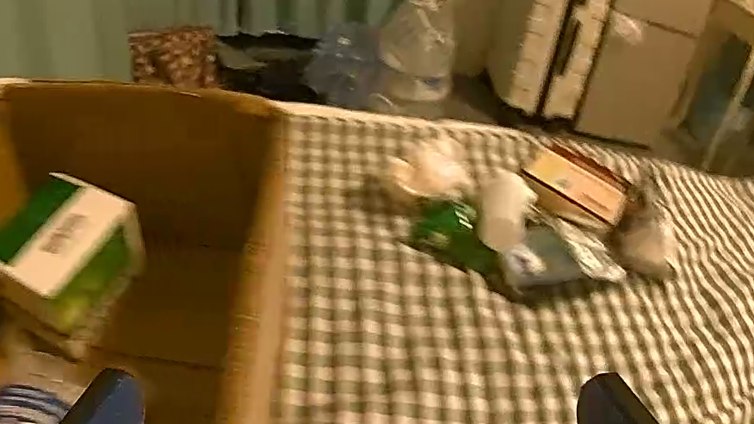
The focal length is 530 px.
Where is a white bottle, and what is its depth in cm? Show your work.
Location: (420, 32)
Edges: (381, 27), (454, 27)
Size in the image = 454 − 381 = 73 px
Real size ≈ 22.8 cm
Depth = focal length × real size ÷ size in the image = 530 × 22.8 ÷ 73 = 165.5 cm
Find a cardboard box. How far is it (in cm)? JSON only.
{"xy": [95, 129], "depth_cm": 32.7}
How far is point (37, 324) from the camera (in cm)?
30.8
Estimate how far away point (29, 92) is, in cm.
30.7
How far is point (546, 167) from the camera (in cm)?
49.9
